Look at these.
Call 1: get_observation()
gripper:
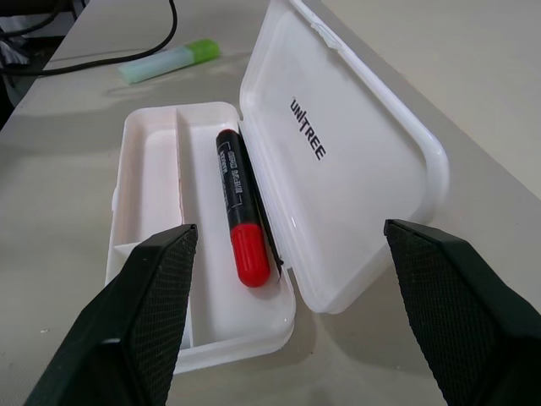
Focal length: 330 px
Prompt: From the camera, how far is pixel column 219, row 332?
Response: 0.147 m.

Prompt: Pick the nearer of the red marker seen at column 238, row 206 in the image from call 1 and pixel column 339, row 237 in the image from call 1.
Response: Pixel column 339, row 237 in the image from call 1.

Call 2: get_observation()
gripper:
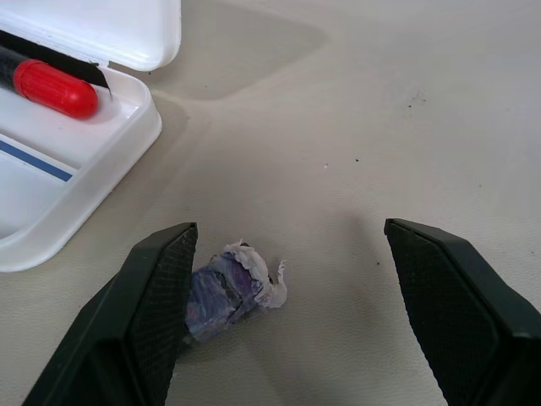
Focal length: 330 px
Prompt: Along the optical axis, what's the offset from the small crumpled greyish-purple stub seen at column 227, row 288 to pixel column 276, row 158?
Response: 0.043 m.

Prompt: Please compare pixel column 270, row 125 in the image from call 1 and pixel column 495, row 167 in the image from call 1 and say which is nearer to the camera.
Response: Pixel column 270, row 125 in the image from call 1.

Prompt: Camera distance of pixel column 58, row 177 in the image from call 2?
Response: 0.120 m.

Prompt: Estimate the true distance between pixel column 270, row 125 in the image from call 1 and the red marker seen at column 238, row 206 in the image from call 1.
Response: 0.061 m.

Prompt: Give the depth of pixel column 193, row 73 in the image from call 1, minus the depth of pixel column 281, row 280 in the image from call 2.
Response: 0.226 m.

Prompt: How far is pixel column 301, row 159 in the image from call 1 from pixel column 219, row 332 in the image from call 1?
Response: 0.091 m.

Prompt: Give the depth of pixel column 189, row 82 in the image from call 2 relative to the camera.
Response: 0.154 m.

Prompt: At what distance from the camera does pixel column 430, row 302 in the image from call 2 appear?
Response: 0.076 m.

